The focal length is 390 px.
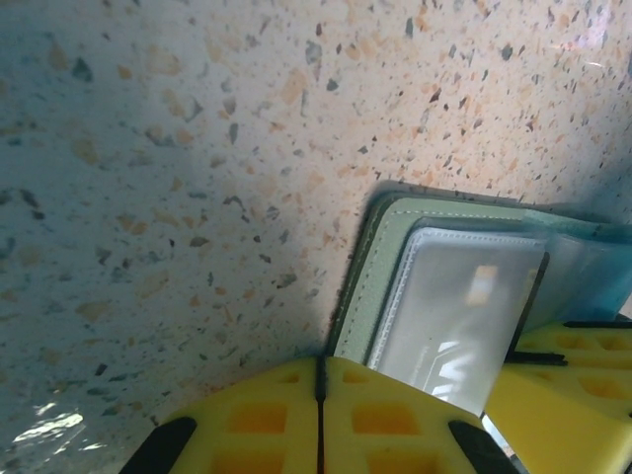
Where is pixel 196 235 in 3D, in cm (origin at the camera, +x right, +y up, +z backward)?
(-2.0, 0.0, -6.3)

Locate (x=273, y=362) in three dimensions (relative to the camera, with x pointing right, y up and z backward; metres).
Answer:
(-0.009, -0.028, -0.085)

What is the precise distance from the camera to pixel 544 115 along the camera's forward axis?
103 mm

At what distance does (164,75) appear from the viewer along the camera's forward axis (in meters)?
0.051

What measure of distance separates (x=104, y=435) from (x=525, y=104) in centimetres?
11.8

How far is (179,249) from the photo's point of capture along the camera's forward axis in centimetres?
6.2

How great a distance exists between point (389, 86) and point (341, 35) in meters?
0.014

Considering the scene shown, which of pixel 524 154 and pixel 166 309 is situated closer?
pixel 166 309

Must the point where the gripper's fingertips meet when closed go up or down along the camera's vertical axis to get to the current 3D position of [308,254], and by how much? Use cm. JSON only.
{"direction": "up", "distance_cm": 3.1}

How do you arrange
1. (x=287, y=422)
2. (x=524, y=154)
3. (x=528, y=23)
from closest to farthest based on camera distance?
(x=287, y=422) < (x=528, y=23) < (x=524, y=154)

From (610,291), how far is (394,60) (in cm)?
15.9

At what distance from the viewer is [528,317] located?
134 millimetres

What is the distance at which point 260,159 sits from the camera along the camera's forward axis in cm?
6.4

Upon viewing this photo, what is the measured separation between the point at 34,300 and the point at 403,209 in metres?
0.068

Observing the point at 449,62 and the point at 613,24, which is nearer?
the point at 449,62

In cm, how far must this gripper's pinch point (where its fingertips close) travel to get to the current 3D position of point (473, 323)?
4.9

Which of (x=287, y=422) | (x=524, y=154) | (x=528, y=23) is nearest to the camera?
(x=287, y=422)

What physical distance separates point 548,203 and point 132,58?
0.412ft

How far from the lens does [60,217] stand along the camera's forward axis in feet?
0.169

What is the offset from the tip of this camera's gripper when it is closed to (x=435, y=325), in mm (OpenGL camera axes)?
(31, 10, -11)

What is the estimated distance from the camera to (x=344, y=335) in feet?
0.294

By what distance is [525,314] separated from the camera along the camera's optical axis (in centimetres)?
12.5

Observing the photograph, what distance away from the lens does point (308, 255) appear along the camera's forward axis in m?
0.078

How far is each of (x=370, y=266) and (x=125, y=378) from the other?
0.052m

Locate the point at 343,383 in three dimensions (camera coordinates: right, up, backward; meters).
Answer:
(0.005, -0.029, -0.075)

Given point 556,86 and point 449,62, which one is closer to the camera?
point 449,62

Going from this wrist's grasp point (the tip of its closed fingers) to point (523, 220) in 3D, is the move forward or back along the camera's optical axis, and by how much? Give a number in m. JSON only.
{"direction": "forward", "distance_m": 0.022}
